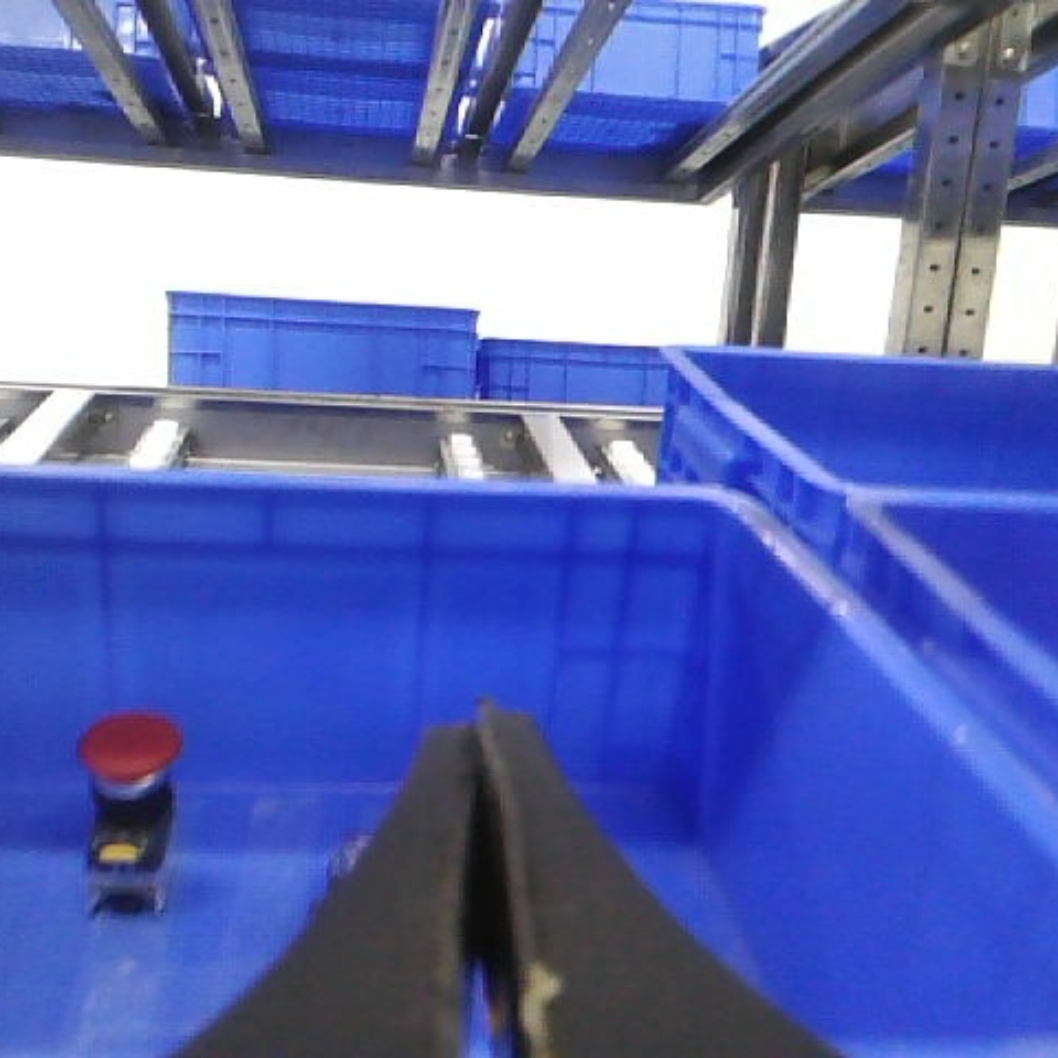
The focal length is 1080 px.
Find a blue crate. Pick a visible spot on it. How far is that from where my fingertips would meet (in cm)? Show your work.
Where the fingertips would meet: at (479, 799), depth ≈ 11.7 cm
Blue crate: at (241, 342), depth ≈ 128.0 cm
Forward = object depth − fingertip depth = 128.0 − 11.7 = 116.3 cm
Right of the fingertips ≈ -27.6 cm
Down from the fingertips ≈ -22.6 cm
Straight-line distance = √(forward² + right² + down²) = √(116.3² + (-27.6)² + (-22.6)²) = 121.6 cm
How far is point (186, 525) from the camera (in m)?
0.447
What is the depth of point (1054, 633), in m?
0.501
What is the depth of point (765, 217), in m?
1.589
